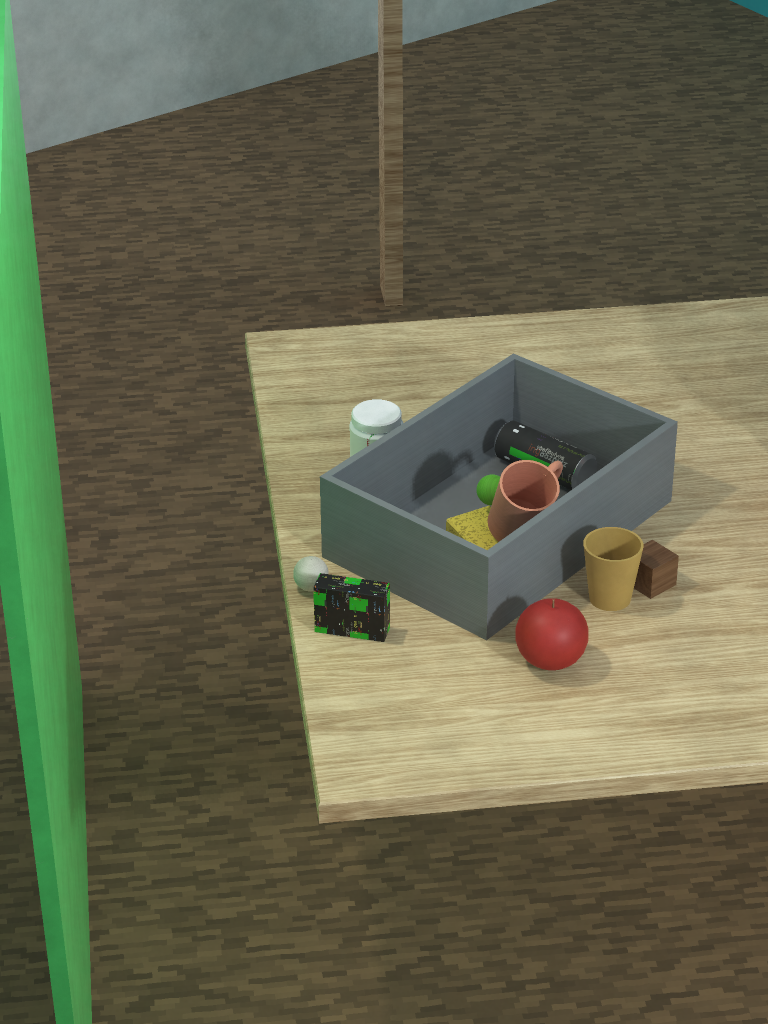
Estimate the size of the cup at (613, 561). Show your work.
True span ~ 9.9 cm
Edge pixels: (613, 527), (613, 610)
Apparent span = 610 - 527 = 83 px
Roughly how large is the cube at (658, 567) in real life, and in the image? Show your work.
True span ~ 6.4 cm
Edge pixels: (652, 597), (663, 546)
Apparent span = sqrt((663 - 652)**2 + (597 - 546)**2) = 52 px
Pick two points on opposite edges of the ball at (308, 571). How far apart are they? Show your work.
True span ~ 4.1 cm
Edge pixels: (297, 584), (320, 559)
Apparent span = sqrt((320 - 297)**2 + (584 - 559)**2) = 34 px
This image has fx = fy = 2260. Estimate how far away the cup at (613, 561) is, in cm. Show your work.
Depth = focal length * true span / apparent span = 2260 * 9.9 / 83 = 269.6 cm
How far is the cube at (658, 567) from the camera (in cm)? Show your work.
Depth = focal length * true span / apparent span = 2260 * 6.4 / 52 = 278.2 cm
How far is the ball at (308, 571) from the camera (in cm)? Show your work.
Depth = focal length * true span / apparent span = 2260 * 4.1 / 34 = 272.5 cm
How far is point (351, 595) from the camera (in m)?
2.626
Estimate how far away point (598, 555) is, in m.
2.715
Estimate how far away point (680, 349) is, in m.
3.206
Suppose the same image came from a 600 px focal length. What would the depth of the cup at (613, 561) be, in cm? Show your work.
Depth = focal length * true span / apparent span = 600 * 9.9 / 83 = 71.6 cm
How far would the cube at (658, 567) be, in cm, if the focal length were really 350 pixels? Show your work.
Depth = focal length * true span / apparent span = 350 * 6.4 / 52 = 43.1 cm
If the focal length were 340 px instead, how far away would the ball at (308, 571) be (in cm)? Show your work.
Depth = focal length * true span / apparent span = 340 * 4.1 / 34 = 41.0 cm
